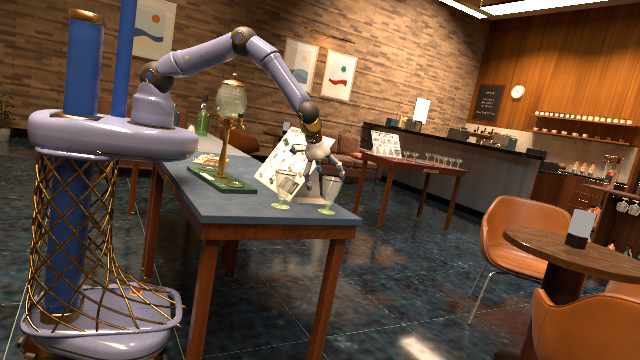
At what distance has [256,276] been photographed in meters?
2.589

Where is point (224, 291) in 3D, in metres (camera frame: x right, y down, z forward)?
(-0.568, 0.663, 2.312)

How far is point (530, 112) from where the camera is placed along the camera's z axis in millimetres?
8460

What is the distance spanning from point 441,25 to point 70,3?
280.07 inches

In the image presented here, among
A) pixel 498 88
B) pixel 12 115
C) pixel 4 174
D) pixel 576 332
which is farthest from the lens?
pixel 498 88

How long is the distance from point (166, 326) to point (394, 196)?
5.420 m

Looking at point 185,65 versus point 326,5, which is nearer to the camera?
point 185,65

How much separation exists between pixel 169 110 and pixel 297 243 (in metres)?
2.186

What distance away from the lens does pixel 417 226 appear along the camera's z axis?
477.7 cm

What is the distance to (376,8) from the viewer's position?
7.811 meters

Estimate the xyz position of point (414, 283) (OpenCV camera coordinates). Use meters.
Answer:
(0.725, 0.794, 2.981)

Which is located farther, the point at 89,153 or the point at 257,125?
the point at 257,125

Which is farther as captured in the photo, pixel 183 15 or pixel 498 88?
pixel 498 88

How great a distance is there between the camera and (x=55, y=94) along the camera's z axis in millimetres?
5568

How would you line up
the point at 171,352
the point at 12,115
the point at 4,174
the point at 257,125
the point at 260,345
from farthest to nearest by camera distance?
the point at 257,125
the point at 12,115
the point at 4,174
the point at 260,345
the point at 171,352

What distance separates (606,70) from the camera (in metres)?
7.267

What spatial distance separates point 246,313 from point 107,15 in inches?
213.34

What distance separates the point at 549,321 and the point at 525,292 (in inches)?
88.07

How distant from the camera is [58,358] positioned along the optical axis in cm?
137.4

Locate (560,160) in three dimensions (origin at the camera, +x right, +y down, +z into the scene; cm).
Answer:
(485.9, -39.4, 785.1)

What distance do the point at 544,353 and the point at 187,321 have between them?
156.0 cm

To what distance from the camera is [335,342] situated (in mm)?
2009

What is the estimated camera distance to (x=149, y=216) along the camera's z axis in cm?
229.0
